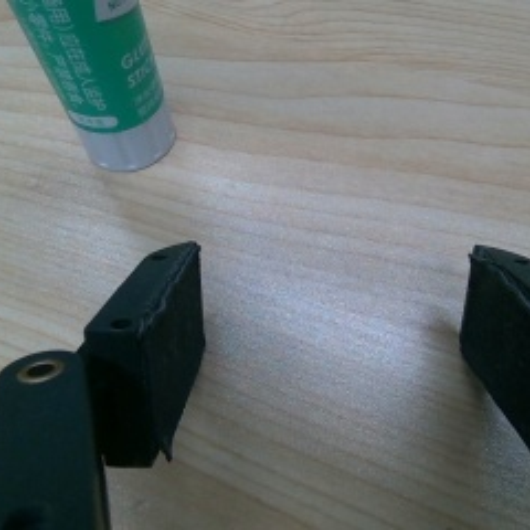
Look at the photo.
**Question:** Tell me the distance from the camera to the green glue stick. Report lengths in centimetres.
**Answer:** about 10 centimeters

